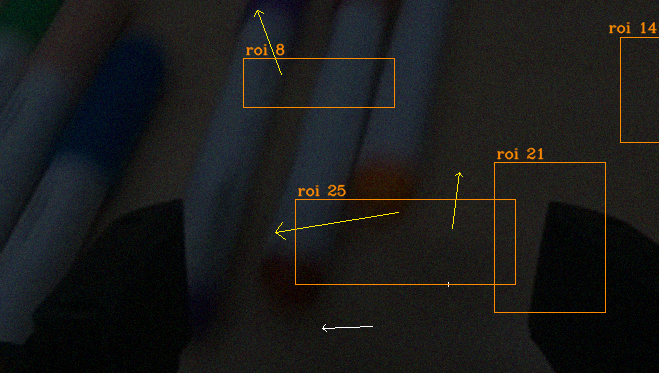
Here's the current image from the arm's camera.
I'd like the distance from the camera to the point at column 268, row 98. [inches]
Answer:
6.3 inches.
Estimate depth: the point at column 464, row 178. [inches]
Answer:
6.3 inches.
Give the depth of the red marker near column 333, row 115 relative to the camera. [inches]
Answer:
6.2 inches.
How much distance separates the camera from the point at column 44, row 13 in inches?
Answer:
6.9 inches.
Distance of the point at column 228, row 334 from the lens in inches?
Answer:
5.4 inches.
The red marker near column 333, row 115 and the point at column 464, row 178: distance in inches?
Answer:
1.5 inches.
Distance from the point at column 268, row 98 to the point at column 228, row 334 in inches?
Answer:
2.4 inches.
